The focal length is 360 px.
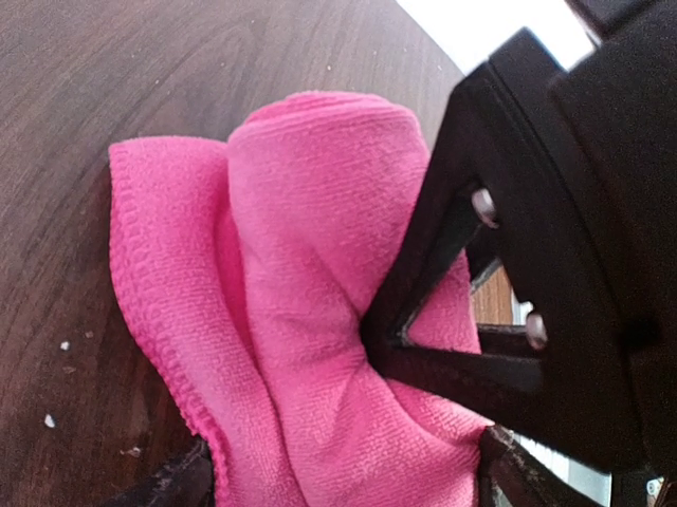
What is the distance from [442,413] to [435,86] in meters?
0.316

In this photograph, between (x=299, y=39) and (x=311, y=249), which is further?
(x=299, y=39)

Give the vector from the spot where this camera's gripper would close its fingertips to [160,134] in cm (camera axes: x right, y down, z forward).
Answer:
(-6.8, -10.0, 1.8)

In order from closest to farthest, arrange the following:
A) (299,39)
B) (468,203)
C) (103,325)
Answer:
(468,203) → (103,325) → (299,39)

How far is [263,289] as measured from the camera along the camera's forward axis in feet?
0.287

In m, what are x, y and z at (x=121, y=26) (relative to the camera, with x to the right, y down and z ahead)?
(-0.095, -0.100, 0.106)

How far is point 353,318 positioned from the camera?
0.297 ft

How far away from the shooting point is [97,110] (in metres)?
0.095

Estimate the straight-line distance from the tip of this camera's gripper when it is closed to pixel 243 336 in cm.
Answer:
4.5

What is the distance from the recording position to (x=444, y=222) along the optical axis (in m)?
0.063

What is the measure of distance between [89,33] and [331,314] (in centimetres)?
14.4

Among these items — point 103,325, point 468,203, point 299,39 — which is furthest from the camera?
point 299,39

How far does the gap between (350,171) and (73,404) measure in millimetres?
94

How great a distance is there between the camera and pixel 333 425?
0.084m

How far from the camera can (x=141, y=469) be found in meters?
0.078

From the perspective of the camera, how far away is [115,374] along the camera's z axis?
0.269 feet

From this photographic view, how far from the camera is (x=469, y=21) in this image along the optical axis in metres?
0.363

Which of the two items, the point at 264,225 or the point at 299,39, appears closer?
the point at 264,225

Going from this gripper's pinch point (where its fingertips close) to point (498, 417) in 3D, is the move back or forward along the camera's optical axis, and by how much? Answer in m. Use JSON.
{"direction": "back", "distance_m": 0.037}

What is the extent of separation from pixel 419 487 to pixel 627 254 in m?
0.074

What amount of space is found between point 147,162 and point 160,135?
25mm

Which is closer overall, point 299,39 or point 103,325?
point 103,325

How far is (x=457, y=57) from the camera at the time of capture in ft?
1.335

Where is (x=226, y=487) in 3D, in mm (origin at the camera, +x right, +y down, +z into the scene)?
(-33, 61, 81)

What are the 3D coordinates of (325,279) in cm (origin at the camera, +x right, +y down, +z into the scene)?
(-0.5, 0.4, 8.4)

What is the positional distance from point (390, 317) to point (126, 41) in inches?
5.78

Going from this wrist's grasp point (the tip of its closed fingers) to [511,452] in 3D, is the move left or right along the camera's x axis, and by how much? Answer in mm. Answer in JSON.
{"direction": "right", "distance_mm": 39}
